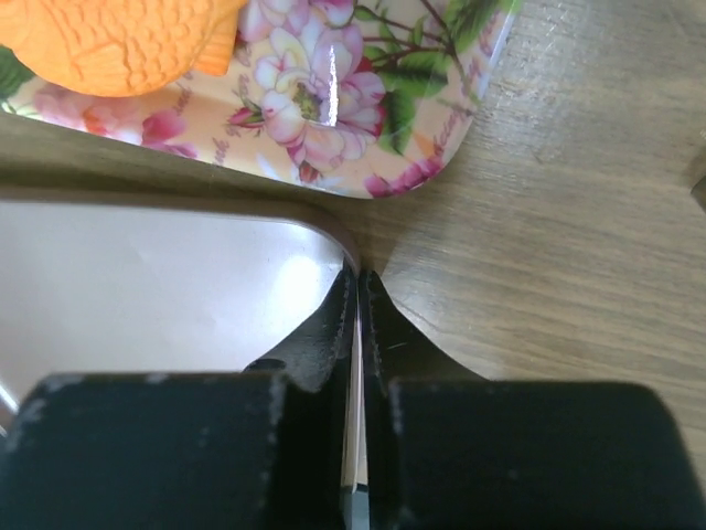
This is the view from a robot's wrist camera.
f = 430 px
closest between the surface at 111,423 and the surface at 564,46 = surface at 111,423
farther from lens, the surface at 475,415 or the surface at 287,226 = surface at 287,226
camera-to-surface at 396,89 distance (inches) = 4.1
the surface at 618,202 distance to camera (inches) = 4.6
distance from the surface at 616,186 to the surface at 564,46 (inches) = 1.6
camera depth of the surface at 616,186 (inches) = 4.5
